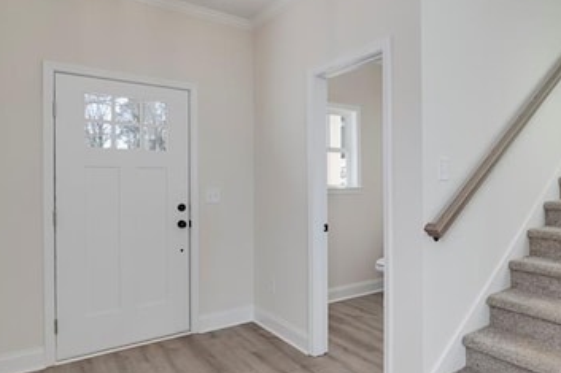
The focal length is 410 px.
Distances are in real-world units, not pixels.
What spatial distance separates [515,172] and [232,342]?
8.07ft

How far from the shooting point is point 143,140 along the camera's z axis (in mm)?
3398

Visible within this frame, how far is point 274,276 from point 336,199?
1290 mm

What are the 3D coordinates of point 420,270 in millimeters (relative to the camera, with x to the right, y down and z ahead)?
(750, 447, 2083)

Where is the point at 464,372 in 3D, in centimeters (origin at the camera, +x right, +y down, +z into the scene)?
(103, 103, 214)

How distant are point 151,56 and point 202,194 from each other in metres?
1.17

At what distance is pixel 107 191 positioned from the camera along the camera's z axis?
325 cm

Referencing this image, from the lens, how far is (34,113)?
3047 millimetres

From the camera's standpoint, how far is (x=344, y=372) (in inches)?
106

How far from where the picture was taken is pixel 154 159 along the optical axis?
3422 millimetres

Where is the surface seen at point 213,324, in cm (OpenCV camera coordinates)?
(-54, 118, 361)

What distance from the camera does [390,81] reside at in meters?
2.26

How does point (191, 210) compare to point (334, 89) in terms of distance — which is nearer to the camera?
point (191, 210)

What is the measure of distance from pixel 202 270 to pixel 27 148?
1.52 m

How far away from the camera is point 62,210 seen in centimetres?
312

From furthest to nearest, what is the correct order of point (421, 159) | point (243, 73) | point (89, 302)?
1. point (243, 73)
2. point (89, 302)
3. point (421, 159)

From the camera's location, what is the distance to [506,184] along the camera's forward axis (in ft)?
7.92

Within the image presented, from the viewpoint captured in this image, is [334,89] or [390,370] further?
[334,89]

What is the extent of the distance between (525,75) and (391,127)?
1121 mm

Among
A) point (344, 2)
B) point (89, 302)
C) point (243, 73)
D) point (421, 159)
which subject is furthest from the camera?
point (243, 73)

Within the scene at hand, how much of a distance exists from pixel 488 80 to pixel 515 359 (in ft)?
5.20

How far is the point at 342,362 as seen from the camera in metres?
2.83

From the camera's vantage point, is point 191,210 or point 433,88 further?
point 191,210
